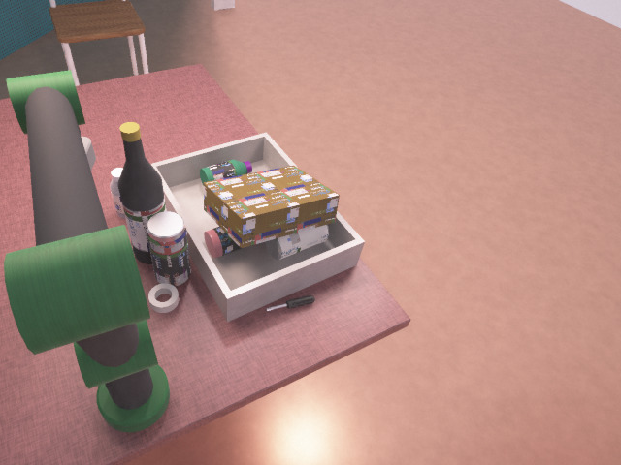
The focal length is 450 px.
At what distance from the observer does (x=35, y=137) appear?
0.511 metres

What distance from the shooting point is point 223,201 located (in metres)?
0.823

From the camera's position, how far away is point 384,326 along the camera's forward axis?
0.866 meters

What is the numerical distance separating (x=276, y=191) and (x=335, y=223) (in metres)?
0.151

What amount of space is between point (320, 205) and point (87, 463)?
57.4 centimetres

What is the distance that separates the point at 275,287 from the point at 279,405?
2.831 ft

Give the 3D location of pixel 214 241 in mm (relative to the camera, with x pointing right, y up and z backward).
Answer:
(-188, -18, -877)

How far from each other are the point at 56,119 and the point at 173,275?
1.204ft

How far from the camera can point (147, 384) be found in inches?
25.58

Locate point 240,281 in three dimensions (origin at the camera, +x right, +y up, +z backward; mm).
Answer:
(-140, -97, -886)

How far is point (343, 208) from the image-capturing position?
2.247 m

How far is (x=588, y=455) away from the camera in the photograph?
159.0 centimetres

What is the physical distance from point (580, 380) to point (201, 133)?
64.58 inches

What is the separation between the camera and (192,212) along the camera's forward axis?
0.994m

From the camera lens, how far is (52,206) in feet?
1.284

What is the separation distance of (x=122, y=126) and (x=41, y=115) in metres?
0.152

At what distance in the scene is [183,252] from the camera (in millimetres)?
805

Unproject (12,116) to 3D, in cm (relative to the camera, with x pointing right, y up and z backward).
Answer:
(-79.8, 31.1, -114.7)
